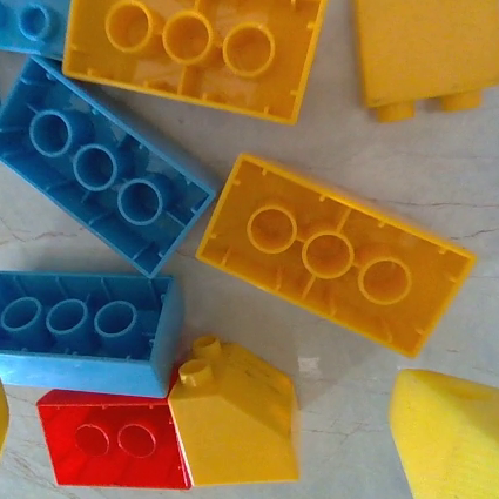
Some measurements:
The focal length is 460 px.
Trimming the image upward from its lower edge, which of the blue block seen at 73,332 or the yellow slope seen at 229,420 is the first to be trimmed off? the yellow slope
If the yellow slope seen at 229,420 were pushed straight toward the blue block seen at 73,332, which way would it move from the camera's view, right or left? left
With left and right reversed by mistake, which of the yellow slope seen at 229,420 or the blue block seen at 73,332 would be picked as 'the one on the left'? the yellow slope
